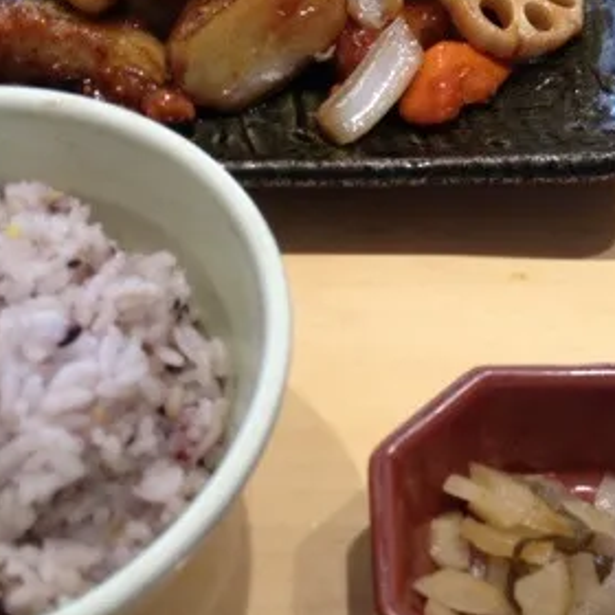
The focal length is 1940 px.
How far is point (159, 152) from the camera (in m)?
0.397
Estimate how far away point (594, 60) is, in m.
0.532
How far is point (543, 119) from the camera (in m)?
0.516
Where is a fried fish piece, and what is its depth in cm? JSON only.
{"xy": [60, 53], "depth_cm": 50.2}
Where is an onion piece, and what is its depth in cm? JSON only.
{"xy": [372, 86], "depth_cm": 50.6}
